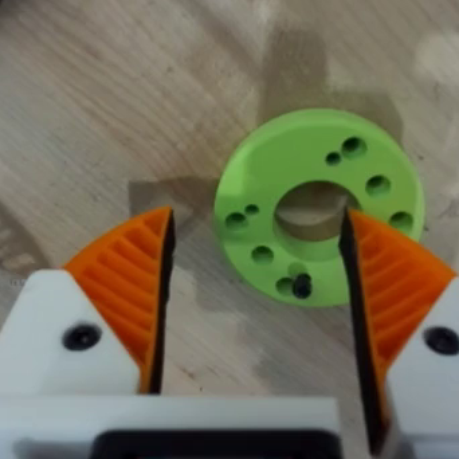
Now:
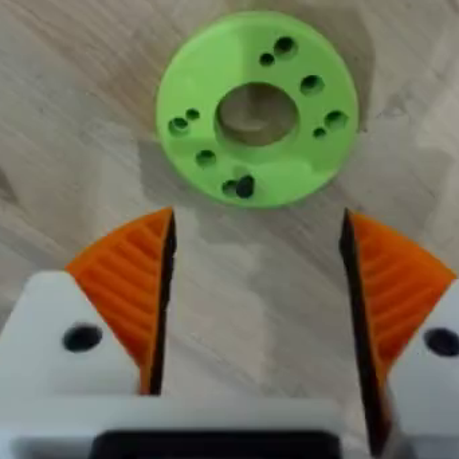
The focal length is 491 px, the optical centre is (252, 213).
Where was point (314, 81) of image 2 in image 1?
[380, 181]
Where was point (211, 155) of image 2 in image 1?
[268, 251]
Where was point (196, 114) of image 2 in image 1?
[255, 210]
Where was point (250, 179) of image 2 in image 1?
[306, 277]
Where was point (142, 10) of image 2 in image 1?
[207, 105]
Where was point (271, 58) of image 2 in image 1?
[338, 157]
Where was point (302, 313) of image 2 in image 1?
[349, 417]
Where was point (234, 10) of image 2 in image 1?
[298, 107]
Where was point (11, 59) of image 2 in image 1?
[70, 148]
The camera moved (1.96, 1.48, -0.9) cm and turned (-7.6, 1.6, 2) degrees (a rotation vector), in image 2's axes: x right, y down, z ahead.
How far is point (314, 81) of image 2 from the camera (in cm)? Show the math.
In image 1: (380, 181)
Lens distortion: small
Without the rotation = (380, 181) rotated by (7.6, -1.6, -2) degrees = (365, 111)
Disparity in x = 365 − 314 = 51 px
Pixels from centre = 365 − 252 = 113 px
Depth = (focal length × move right − pixels from centre × move ahead) ÷ disparity = (491 × 1.96 − 113 × (-0.9)) ÷ 51 = (962.36 − (-101.7)) ÷ 51 = 1064.06 ÷ 51 = 20.9 cm
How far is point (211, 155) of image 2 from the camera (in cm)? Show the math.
In image 1: (268, 251)
Lens distortion: small
Without the rotation = (268, 251) rotated by (7.6, -1.6, -2) degrees = (254, 185)
Disparity in x = 254 − 211 = 43 px
Pixels from centre = 254 − 252 = 2 px
Depth = (focal length × move right − pixels from centre × move ahead) ÷ disparity = (491 × 1.96 − 2 × (-0.9)) ÷ 43 = (962.36 − (-1.8)) ÷ 43 = 964.16 ÷ 43 = 22.4 cm
